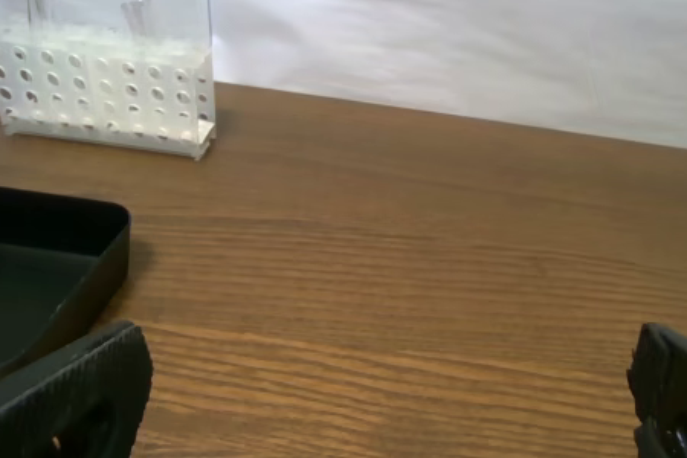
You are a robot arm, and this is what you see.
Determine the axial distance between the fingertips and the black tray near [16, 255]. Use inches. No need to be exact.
approx. 7 inches
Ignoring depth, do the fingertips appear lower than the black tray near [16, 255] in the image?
yes
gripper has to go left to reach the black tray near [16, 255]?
yes
